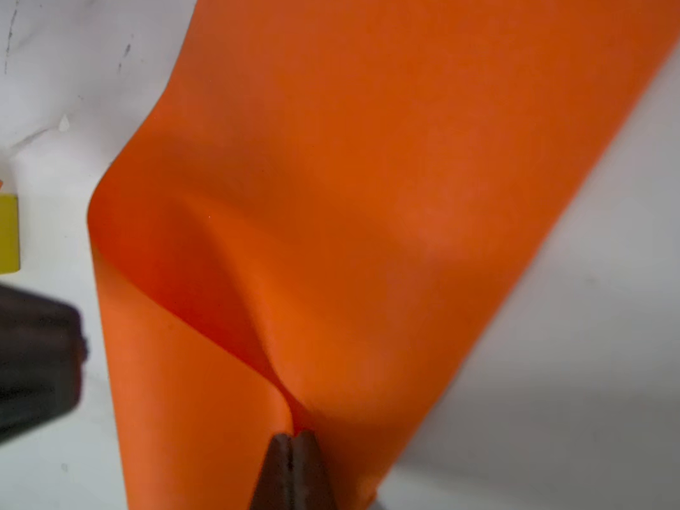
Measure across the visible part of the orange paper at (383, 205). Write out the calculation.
Physical size: about 9.4 cm
Edge pixels: (175, 66), (510, 290)
Size in pixels = sqrt((510 - 175)^2 + (290 - 66)^2) = 403 px
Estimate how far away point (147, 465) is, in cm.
11.3
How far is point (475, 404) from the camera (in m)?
0.08
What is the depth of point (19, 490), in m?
0.17
